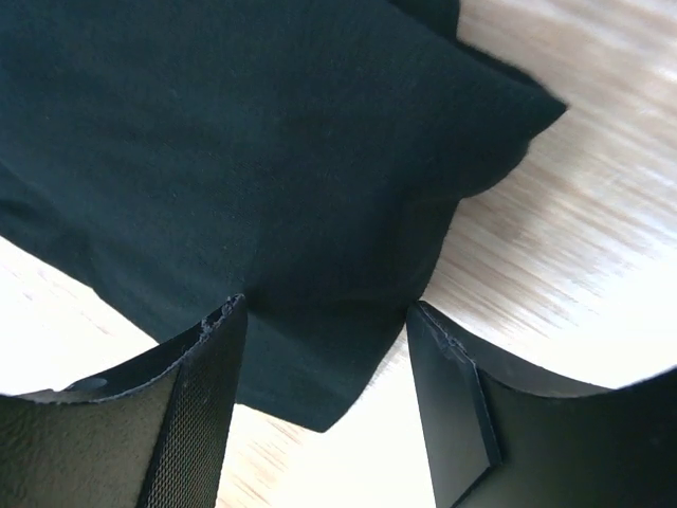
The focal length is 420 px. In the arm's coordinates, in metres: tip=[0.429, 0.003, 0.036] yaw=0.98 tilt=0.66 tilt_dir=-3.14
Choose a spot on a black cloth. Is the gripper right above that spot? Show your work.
Black cloth: at (282, 153)
Going straight down, the gripper lands at: (336, 300)
Error right in the image ≈ -0.018 m
Error up in the image ≈ 0.052 m
Image right, in the arm's axes = (cos(yaw), sin(yaw)) = (cos(0.98), sin(0.98)) = (0.557, 0.830)
Image up, in the arm's axes = (-sin(yaw), cos(yaw)) = (-0.830, 0.557)
Move = error right × image right + error up × image up = -0.018 × (0.557, 0.830) + 0.052 × (-0.830, 0.557) = (-0.053, 0.014) m
Goal = tip + move = (0.429, 0.003) + (-0.053, 0.014) = (0.376, 0.017) m
Length of the move = √((-0.053)² + 0.014²) = 0.055 m
Lined up (within 0.02 m)? 0.055 ≥ 0.02, so no
